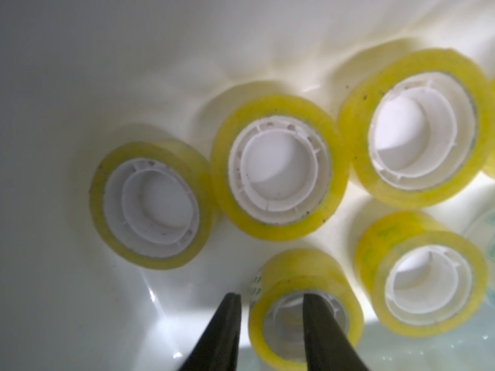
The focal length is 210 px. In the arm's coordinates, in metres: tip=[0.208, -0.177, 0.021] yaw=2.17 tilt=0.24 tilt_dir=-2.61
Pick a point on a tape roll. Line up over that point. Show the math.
Tape roll: pixel (155, 210)
Going straight down, the gripper lands at: (269, 302)
Error right in the picture ≈ -0.052 m
Error up in the picture ≈ 0.038 m
Picture right, in the arm's axes = (cos(yaw), sin(yaw)) = (cos(2.17), sin(2.17)) = (-0.564, 0.826)
Picture up, in the arm's axes = (-sin(yaw), cos(yaw)) = (-0.826, -0.564)
Move = error right * picture right + error up * picture up = -0.052 * (-0.564, 0.826) + 0.038 * (-0.826, -0.564) = (-0.002, -0.064) m
New position = tip + move = (0.208, -0.177) + (-0.002, -0.064) = (0.206, -0.241) m
Distance to move = sqrt((-0.002)^2 + (-0.064)^2) = 0.064 m
Lined up to begin with (within 0.02 m)? 0.064 >= 0.02, so no
